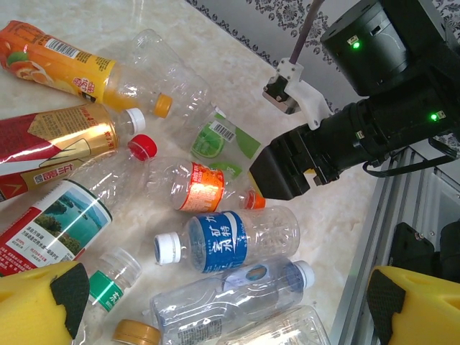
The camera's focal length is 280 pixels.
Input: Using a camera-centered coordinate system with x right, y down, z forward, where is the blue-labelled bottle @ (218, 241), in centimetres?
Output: -0.7, 6.6, 28.2
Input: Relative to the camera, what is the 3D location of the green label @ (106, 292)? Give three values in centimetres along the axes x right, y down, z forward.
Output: -10.2, 10.1, 24.1
